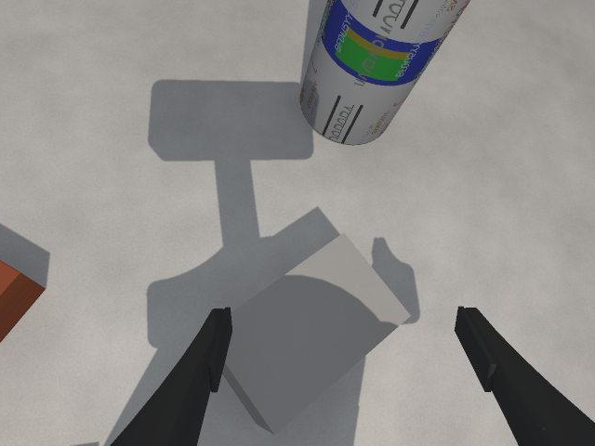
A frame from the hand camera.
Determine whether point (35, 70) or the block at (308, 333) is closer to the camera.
block at (308, 333)
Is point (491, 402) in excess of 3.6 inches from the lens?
Yes.
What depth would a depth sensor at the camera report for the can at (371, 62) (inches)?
6.9
